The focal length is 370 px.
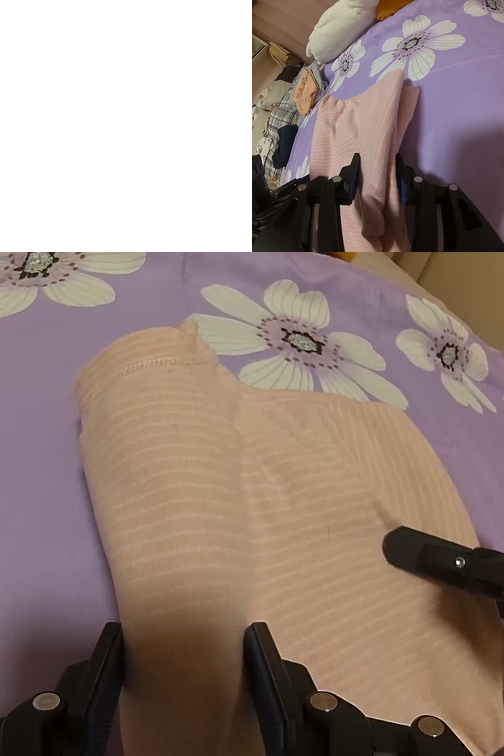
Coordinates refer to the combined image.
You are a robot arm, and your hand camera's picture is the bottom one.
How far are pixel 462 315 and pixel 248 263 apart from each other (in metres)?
1.148

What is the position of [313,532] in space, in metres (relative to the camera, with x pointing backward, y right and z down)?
(-0.157, 0.027, 0.012)

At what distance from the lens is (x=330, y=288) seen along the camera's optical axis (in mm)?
417

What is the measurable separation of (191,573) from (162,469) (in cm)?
3.7

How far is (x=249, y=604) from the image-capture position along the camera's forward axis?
125mm

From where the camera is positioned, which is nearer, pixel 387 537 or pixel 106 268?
pixel 387 537

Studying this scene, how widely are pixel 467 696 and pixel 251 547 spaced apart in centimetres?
13.7

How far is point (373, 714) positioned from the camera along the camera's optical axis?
12.5 centimetres

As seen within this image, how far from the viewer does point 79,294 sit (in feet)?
0.948

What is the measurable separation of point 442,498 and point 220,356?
0.197 m

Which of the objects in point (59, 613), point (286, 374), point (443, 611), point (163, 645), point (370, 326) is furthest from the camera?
point (370, 326)

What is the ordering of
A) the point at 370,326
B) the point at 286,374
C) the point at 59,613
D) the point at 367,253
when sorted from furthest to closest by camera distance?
the point at 367,253
the point at 370,326
the point at 286,374
the point at 59,613

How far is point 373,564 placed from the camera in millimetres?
160

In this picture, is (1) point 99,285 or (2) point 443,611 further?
(1) point 99,285

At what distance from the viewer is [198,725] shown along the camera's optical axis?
96mm

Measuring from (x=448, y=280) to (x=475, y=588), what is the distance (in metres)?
1.496

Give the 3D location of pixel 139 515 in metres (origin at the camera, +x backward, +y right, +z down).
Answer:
(-0.118, -0.037, 0.004)

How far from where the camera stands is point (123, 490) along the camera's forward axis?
123 mm

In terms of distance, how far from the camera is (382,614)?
14.9 centimetres

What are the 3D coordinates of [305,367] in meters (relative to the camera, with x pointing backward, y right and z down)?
(-0.318, 0.052, -0.125)

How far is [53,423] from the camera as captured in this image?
0.183 metres

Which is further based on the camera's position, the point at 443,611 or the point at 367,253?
the point at 367,253
